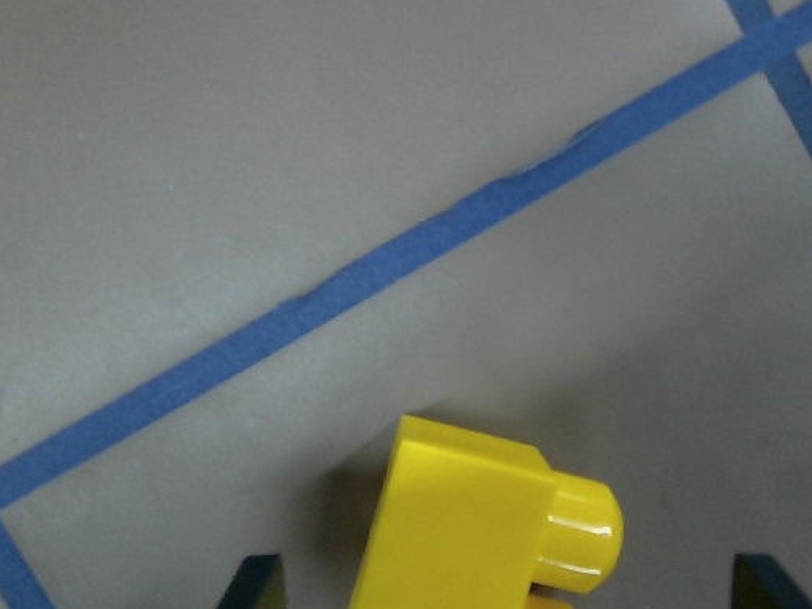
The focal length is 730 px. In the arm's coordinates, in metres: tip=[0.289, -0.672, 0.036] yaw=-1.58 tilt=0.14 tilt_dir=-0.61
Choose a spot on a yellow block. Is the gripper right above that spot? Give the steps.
Yellow block: pixel (477, 568)
Spot straight below the gripper: (510, 556)
Error right in the picture ~ -0.007 m
Error up in the picture ~ -0.002 m
Picture right, in the arm's axes = (cos(yaw), sin(yaw)) = (cos(-1.58), sin(-1.58)) = (-0.009, -1.000)
Picture up, in the arm's axes = (-sin(yaw), cos(yaw)) = (1.000, -0.009)
Move = error right * picture right + error up * picture up = -0.007 * (-0.009, -1.000) + (-0.002) * (1.000, -0.009) = (-0.002, 0.007) m
Goal = tip + move = (0.289, -0.672) + (-0.002, 0.007) = (0.287, -0.665) m
Length of the move = sqrt((-0.002)**2 + 0.007**2) = 0.007 m
Lined up (within 0.02 m)? 0.007 < 0.02, so yes
